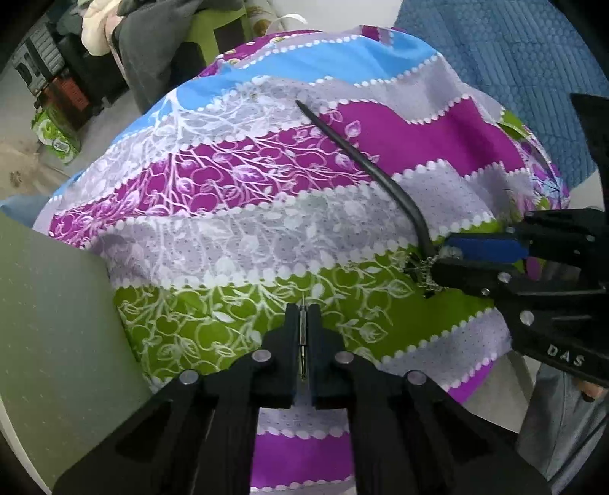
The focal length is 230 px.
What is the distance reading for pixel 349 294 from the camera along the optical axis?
5.09 inches

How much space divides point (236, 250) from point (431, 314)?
12.5cm

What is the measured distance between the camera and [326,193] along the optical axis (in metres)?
0.148

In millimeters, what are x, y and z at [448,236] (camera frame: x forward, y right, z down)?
(134, 98, -10)

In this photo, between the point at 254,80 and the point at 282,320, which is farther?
the point at 254,80

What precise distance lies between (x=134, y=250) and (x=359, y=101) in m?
0.185

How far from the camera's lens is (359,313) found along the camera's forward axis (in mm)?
126

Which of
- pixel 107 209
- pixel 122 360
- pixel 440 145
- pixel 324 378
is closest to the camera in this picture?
pixel 324 378

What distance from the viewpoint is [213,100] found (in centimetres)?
16.5

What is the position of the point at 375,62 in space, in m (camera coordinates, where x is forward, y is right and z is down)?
(0.172, 0.075, -0.192)

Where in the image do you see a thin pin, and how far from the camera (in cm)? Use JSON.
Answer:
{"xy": [302, 343], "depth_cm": 9.5}

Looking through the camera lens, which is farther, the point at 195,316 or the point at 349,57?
the point at 349,57

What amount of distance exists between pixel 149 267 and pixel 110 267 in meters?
0.041

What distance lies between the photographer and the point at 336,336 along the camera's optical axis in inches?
3.72

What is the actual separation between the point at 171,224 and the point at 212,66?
233mm

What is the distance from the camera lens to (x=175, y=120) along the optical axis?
0.521 ft

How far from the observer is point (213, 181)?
5.67 inches

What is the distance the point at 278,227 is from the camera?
138 millimetres
